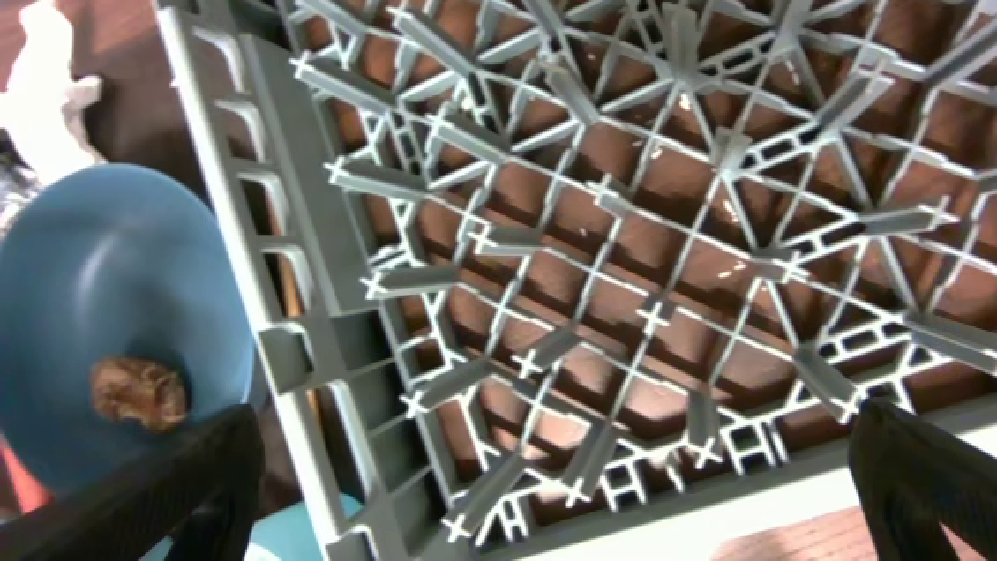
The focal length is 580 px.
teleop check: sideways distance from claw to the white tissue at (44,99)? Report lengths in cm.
left: 33.6
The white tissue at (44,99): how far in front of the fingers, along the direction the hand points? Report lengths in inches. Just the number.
11.8
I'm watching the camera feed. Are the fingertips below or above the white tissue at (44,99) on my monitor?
below
